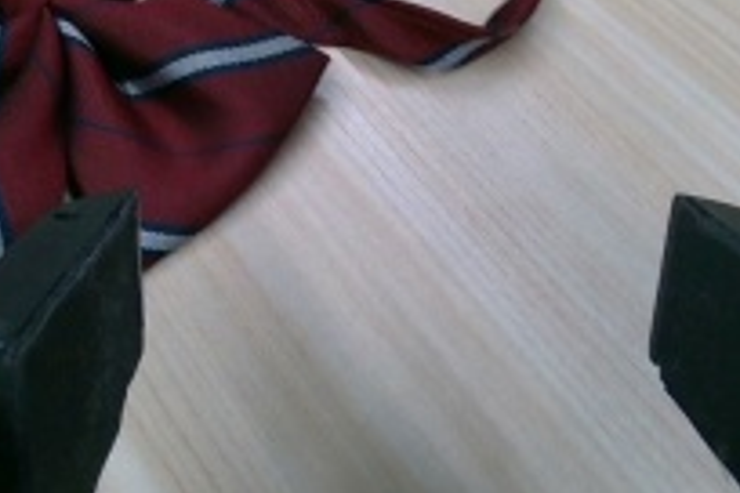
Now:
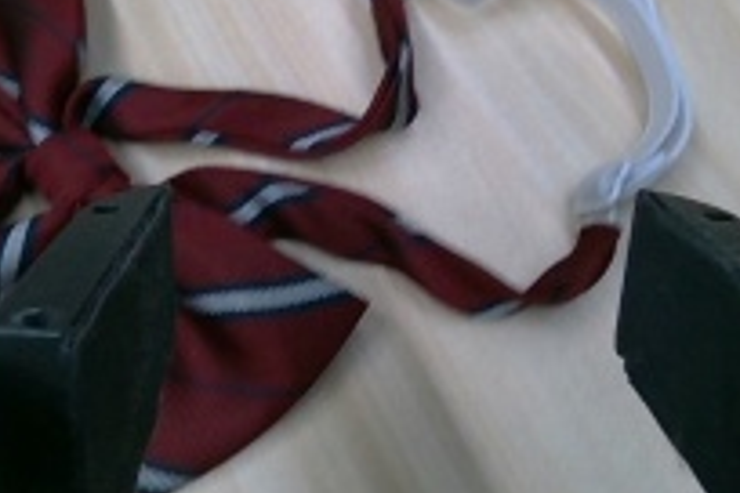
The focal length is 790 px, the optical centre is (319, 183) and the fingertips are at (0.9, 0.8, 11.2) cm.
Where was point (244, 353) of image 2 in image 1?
[219, 107]
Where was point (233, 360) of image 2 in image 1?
[208, 120]
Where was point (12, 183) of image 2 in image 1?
out of view
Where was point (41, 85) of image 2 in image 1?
out of view
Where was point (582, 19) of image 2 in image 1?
out of view
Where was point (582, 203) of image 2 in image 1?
out of view
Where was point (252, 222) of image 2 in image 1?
[211, 4]
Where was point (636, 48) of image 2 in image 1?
out of view
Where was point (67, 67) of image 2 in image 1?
out of view
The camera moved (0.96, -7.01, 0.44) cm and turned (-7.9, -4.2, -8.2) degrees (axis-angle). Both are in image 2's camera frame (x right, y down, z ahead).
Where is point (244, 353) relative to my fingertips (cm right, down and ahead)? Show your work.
In image 1: (219, 107)
Lens distortion: small
Without the rotation = (219, 107) rotated by (7.9, 4.2, 8.2) degrees = (296, -14)
Shift in y = -14 - 353 = -367 px
Pixels from centre = -14 - 183 = -197 px
Depth = (focal length * move down - pixels from centre * move ahead) / shift = (790 * (-7.01) - (-197) * 0.44) / (-367) = (-5537.9 - (-86.68)) / (-367) = -5451.22 / (-367) = 14.9 cm
Right of the camera = (x - centre x) * depth / focal length = (244 - 319) * 14.9 / 790 = -1.4 cm
Down from the camera = (y - centre y) * depth / focal length = (353 - 183) * 14.9 / 790 = 3.2 cm
Offset = (right, down, depth) - fingertips = (-1.4, 3.2, 14.9) - (0.9, 0.8, 11.2) = (-2.3, 2.4, 3.7) cm
Is that point where the fingertips would close? no
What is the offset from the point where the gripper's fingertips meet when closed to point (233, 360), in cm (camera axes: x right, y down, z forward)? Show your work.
In image 1: (208, 120)
Lens distortion: small
Without the rotation = (208, 120) rotated by (7.9, 4.2, 8.2) degrees = (283, -2)
Shift in y = -2 - 360 = -362 px
Pixels from centre = -2 - 183 = -185 px
Depth = (focal length * move down - pixels from centre * move ahead) / shift = (790 * (-7.01) - (-185) * 0.44) / (-362) = (-5537.9 - (-81.4)) / (-362) = -5456.5 / (-362) = 15.1 cm
Right of the camera = (x - centre x) * depth / focal length = (233 - 319) * 15.1 / 790 = -1.6 cm
Down from the camera = (y - centre y) * depth / focal length = (360 - 183) * 15.1 / 790 = 3.4 cm
Offset = (right, down, depth) - fingertips = (-1.6, 3.4, 15.1) - (0.9, 0.8, 11.2) = (-2.5, 2.6, 3.9) cm
Is that point where the fingertips would close? no
